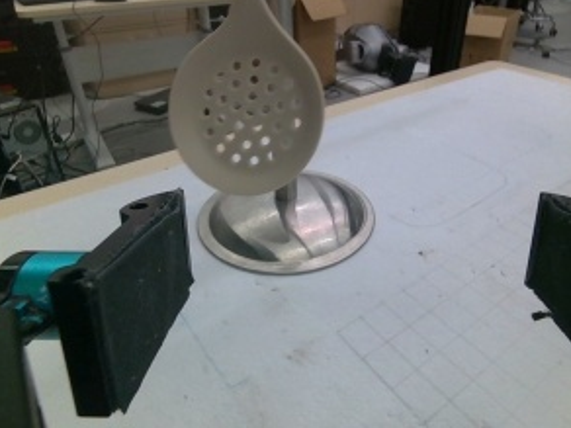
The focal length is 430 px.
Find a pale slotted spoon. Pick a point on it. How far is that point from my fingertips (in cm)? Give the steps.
Where the fingertips would meet: at (353, 221), depth ≈ 11.4 cm
Pale slotted spoon: at (245, 94), depth ≈ 25.7 cm
Ahead = object depth - fingertip depth = 25.7 - 11.4 = 14.3 cm
Right of the fingertips ≈ -5.3 cm
Down from the fingertips ≈ -6.7 cm
Straight-line distance = √(ahead² + right² + down²) = √(14.3² + (-5.3)² + (-6.7)²) = 16.7 cm
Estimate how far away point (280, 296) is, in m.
0.288
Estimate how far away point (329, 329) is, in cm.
26.4
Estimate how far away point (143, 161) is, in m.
0.448
